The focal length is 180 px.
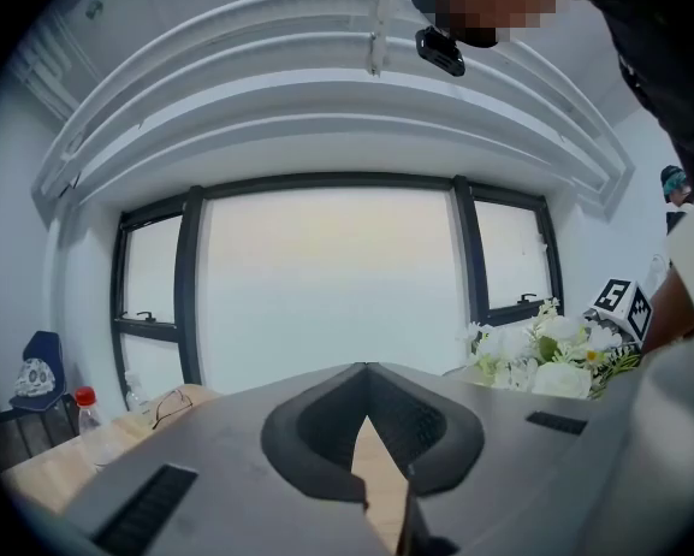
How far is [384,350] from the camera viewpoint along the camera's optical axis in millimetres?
890

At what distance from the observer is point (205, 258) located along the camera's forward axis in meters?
0.916

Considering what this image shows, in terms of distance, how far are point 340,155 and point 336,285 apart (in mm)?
651

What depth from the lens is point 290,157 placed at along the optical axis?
30.67 inches

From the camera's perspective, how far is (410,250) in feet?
3.104

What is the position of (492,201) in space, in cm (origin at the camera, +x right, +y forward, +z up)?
(94.8, 93.2, 50.4)

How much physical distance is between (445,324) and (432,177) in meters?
0.866

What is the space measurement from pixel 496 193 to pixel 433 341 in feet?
3.436

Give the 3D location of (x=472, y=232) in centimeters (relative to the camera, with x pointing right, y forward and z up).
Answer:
(70.6, 88.2, 25.6)

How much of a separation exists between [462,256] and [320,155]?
3.100 feet

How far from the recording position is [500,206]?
944 mm

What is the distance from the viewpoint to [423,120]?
69.8 centimetres

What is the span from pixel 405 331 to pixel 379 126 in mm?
997

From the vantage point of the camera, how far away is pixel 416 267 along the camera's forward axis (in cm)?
93.7

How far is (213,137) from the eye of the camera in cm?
64.9

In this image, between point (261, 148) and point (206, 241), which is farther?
point (206, 241)

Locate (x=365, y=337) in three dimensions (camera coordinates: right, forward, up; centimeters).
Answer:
(8.9, 89.5, -30.3)

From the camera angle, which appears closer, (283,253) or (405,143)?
(405,143)

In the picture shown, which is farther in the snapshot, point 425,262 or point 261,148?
point 425,262

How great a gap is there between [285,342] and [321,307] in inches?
10.22

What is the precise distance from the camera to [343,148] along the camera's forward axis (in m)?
0.744
